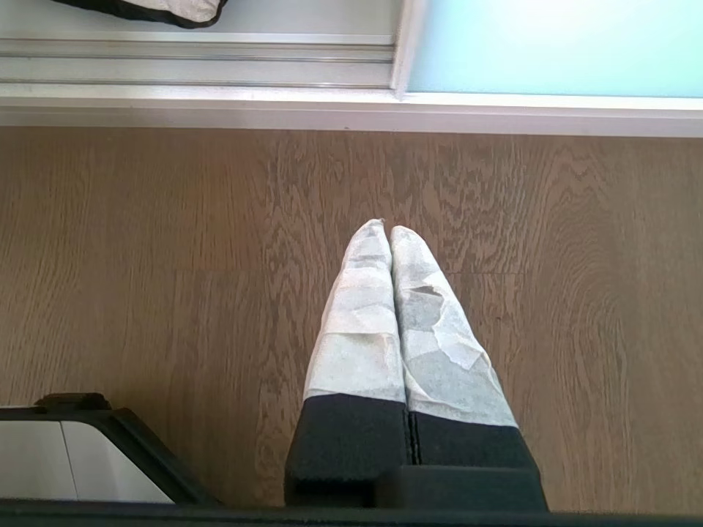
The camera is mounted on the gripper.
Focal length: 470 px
Give me the depth of the spot at pixel x=250, y=275.
Answer: roughly 68.3 centimetres
Find the distance between the spot at pixel x=214, y=156 and the camera.
Answer: roughly 71.7 centimetres
Can you measure the spot at pixel x=363, y=72 to the spot at pixel x=313, y=296?
Answer: roughly 33.1 centimetres
what is distance of the spot at pixel x=363, y=72 to the camera
Answer: roughly 67.5 centimetres
What's the camera's distance to the spot at pixel x=567, y=178?
Answer: roughly 72.1 centimetres
distance from camera to the spot at pixel x=159, y=71?
Answer: roughly 66.4 centimetres
Estimate depth: the spot at pixel x=532, y=134.
Answer: roughly 73.3 centimetres
